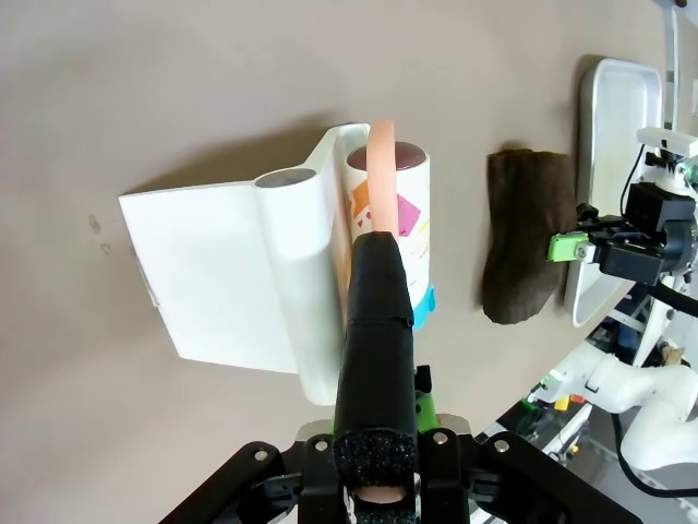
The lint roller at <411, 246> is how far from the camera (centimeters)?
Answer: 18.2
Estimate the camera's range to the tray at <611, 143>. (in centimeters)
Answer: 43.3
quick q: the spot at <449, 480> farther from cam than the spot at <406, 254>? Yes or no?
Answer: No.
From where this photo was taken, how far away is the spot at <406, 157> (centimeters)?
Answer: 17.6
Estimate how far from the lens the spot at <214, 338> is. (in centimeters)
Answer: 20.3
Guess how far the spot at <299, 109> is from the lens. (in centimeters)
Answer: 21.1
